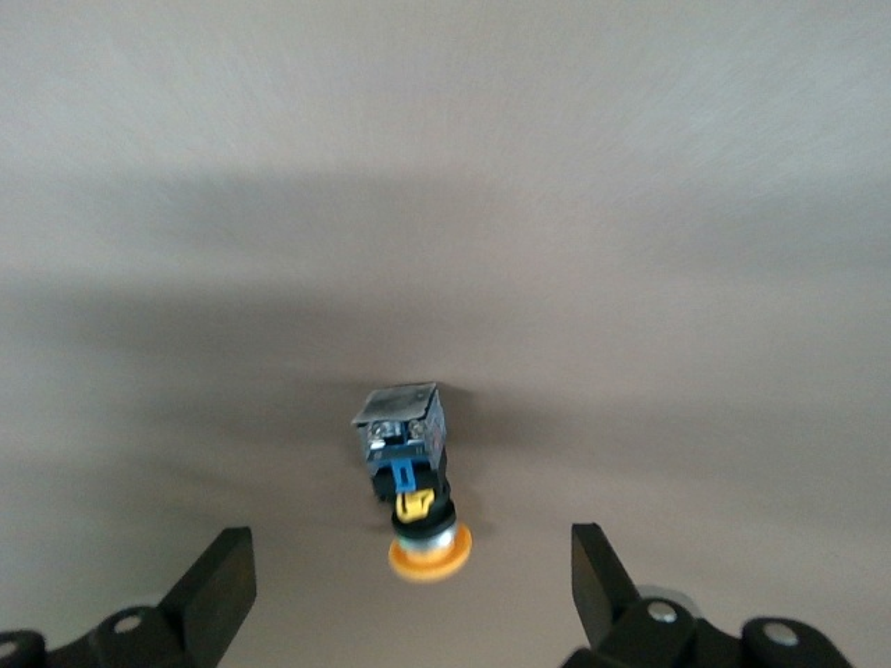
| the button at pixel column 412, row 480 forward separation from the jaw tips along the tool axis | 0.05m. |
